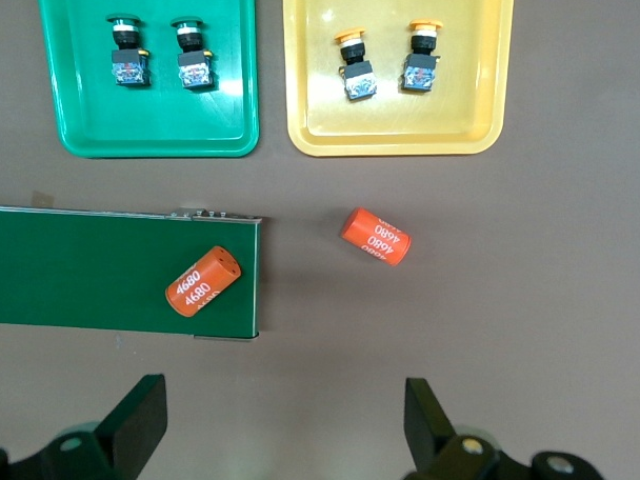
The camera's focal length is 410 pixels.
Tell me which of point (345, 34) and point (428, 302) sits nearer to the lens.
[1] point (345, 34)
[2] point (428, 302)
1
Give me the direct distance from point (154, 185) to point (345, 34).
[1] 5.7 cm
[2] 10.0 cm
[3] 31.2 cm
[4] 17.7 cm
3
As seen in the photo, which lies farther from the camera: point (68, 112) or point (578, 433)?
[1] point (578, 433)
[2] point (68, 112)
1
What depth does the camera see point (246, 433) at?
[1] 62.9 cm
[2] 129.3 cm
1
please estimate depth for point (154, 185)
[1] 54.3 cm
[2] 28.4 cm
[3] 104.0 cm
1
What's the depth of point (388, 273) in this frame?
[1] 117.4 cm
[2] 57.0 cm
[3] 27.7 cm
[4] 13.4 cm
2
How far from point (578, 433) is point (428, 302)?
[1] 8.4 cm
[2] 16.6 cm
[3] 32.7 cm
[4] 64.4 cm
3
